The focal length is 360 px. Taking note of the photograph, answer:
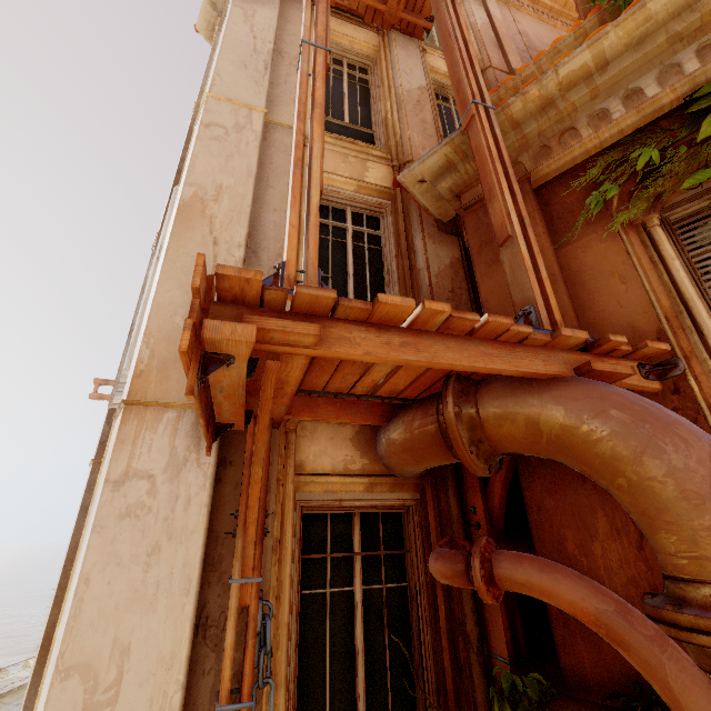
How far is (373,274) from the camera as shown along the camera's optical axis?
4.59 m

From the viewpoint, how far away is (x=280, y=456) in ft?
9.70

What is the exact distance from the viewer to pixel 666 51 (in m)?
2.85

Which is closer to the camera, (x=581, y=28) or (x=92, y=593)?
(x=92, y=593)

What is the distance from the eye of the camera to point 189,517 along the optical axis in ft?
7.89

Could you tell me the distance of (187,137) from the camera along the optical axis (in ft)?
24.2

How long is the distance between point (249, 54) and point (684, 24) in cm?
479

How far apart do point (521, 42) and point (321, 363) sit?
35.5 ft

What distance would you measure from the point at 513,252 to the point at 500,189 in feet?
1.95

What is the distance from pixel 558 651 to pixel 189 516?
249 centimetres

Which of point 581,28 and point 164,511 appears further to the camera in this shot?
point 581,28

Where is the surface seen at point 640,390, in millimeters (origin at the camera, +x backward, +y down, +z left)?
(-2285, 225, -1832)

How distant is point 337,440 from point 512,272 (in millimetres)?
1989

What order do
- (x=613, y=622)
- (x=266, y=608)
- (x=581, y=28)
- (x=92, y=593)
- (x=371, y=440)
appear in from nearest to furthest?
1. (x=613, y=622)
2. (x=92, y=593)
3. (x=266, y=608)
4. (x=371, y=440)
5. (x=581, y=28)

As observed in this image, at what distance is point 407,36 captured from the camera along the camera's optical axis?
6875mm

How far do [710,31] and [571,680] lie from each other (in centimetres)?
463

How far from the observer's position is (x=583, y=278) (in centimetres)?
297

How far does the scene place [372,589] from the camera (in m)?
3.05

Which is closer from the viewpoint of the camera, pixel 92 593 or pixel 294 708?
pixel 92 593

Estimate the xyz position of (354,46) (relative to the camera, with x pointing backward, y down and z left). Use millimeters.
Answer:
(-6602, -5745, 10)

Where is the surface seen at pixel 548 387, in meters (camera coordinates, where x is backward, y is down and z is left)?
(-2.02, 0.18, -1.09)

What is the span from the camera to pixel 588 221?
3.08 m

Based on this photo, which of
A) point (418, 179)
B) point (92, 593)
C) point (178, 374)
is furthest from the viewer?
point (418, 179)
